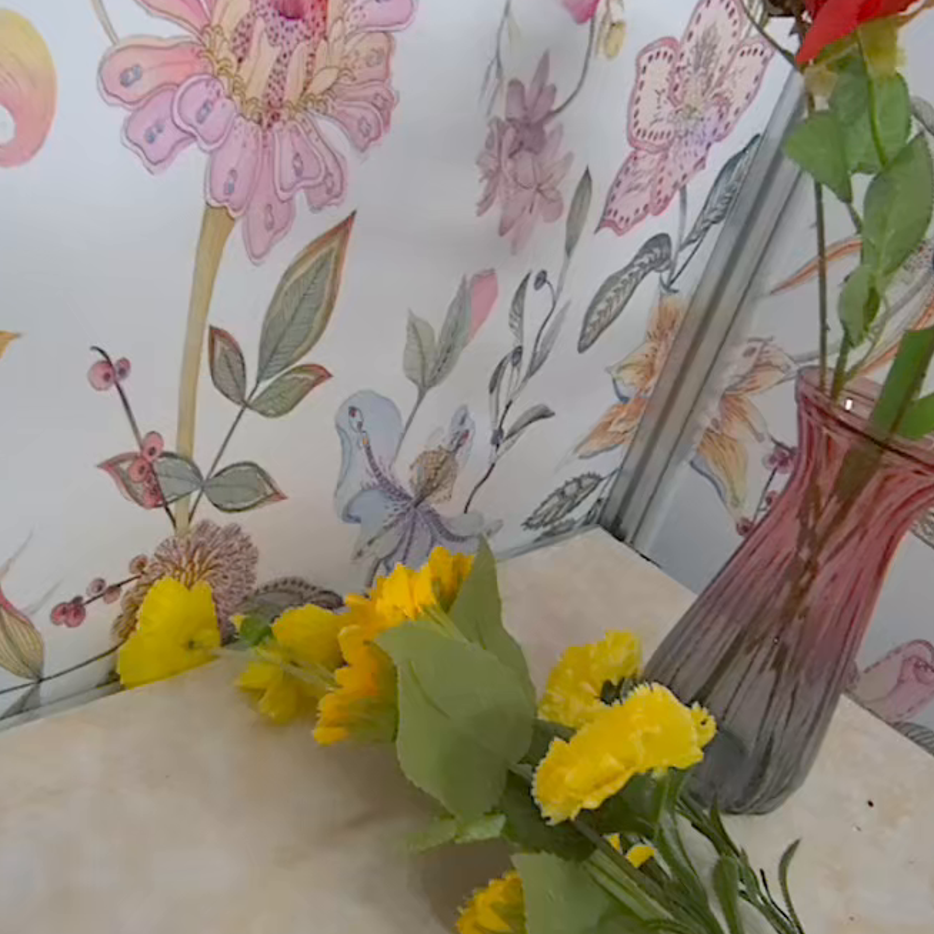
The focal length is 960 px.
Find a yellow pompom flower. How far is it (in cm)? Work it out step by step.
Location: (654, 731)
Opposite edges: (536, 783), (702, 709)
Span in pixels = √((702 - 536)² + (783 - 709)²) = 182 px
Real span ≈ 6.6 cm
Depth = focal length · real span / span in pixels = 960 · 6.6 / 182 = 34.8 cm
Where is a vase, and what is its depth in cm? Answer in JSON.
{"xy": [759, 654], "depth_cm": 50.8}
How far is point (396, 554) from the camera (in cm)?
64.4
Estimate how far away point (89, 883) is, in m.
0.387
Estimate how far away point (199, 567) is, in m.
0.510
